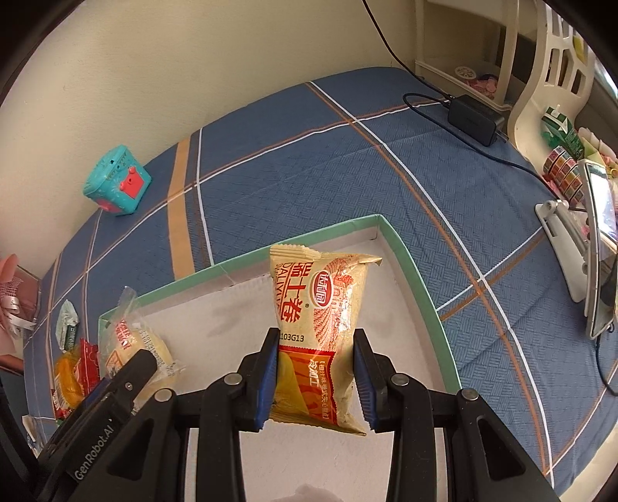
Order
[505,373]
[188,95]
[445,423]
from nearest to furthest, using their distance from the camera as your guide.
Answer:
[445,423] < [505,373] < [188,95]

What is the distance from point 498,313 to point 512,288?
0.094 feet

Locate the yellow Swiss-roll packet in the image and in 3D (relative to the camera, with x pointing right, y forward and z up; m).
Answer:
(320,316), at (0.003, 0.098, -0.018)

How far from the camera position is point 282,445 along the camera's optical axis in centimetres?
13.4

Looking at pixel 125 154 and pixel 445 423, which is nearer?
pixel 445 423

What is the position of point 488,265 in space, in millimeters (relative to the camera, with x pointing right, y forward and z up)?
(143, 155, 5)

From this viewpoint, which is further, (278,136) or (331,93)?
(331,93)

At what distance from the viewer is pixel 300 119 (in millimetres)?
260

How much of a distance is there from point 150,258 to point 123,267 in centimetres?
5.6

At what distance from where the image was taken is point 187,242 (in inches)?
8.37

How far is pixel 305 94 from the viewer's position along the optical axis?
0.952 feet

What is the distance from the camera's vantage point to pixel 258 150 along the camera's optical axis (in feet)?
0.803

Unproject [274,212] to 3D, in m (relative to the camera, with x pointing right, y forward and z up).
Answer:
(-0.035, 0.206, 0.053)

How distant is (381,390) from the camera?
7.0cm

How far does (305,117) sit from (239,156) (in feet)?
0.332

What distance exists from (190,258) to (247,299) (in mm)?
79

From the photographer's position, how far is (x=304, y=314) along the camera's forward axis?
99 mm

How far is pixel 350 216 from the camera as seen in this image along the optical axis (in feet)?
0.629
